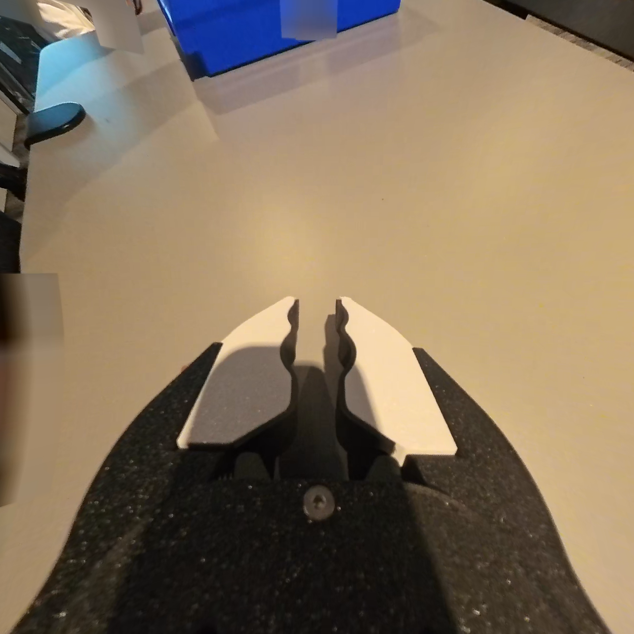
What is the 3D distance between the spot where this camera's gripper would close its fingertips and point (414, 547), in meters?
0.11

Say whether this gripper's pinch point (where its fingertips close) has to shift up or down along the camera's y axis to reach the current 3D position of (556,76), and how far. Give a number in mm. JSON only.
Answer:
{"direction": "up", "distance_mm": 224}

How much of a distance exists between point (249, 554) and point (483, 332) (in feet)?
0.55

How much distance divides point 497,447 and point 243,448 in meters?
0.06

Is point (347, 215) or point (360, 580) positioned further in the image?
point (347, 215)

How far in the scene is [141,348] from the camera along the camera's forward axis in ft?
0.60

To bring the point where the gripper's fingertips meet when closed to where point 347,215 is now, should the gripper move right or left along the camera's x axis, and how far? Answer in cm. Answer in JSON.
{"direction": "right", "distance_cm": 2.5}

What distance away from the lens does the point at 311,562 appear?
0.136 ft

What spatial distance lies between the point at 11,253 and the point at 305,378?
0.28 metres

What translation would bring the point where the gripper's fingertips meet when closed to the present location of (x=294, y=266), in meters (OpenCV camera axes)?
(-0.016, -0.027, 0.055)

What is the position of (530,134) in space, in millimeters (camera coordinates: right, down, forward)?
(184, -157, 229)

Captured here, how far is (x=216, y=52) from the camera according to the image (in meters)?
0.31

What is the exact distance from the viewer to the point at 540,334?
0.519 ft

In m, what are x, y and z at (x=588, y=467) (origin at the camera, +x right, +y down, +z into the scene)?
(0.132, 0.073, 0.129)

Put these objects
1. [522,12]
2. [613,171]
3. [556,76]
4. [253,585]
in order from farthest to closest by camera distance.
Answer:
[522,12], [556,76], [613,171], [253,585]

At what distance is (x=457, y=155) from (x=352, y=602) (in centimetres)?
28.7

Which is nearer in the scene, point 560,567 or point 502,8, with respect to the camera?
point 560,567

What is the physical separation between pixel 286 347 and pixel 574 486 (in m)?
0.15

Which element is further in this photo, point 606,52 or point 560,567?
point 606,52

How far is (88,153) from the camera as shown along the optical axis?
0.29 metres

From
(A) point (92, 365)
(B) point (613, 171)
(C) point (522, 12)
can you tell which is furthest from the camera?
(C) point (522, 12)

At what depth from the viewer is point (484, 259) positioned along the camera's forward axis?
18.3cm

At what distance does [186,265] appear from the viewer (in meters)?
0.21

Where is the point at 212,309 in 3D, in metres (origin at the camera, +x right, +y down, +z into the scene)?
(-0.075, -0.005, 0.190)

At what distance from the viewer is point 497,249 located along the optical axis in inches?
7.31

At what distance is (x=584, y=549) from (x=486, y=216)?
7.68 inches

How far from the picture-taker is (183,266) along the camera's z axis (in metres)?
0.21
